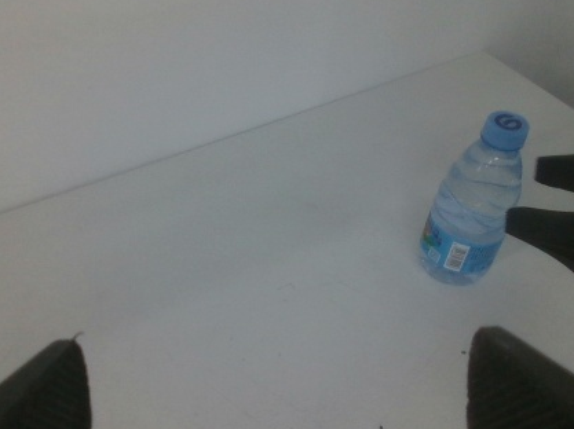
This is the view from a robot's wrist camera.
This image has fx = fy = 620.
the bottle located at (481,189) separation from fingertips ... 40.1 cm.
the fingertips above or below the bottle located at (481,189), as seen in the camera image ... Below.
